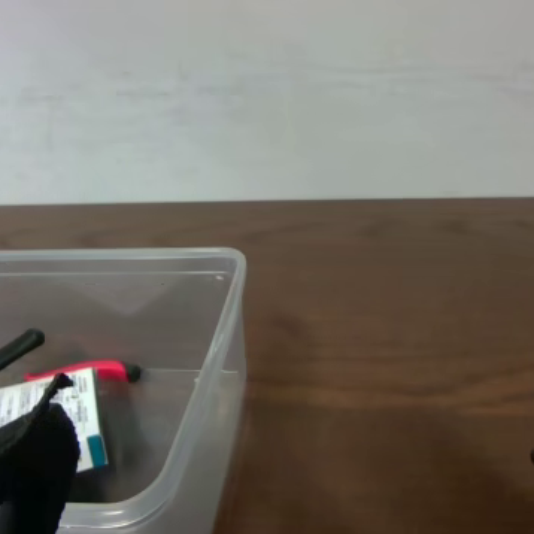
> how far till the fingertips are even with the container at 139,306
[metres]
0.220 metres
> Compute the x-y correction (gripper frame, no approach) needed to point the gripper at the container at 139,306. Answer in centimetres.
11.5 centimetres to the left / 9.3 centimetres down
